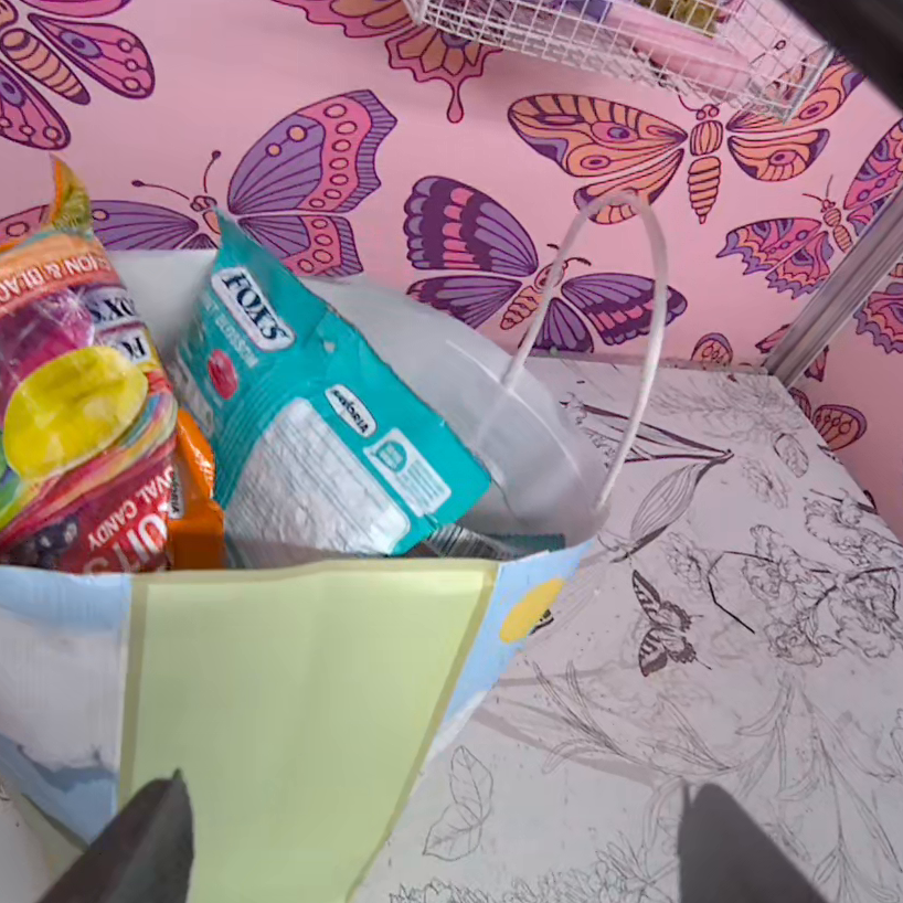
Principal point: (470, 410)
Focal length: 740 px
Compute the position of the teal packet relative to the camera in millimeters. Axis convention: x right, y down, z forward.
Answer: -27, 20, 234
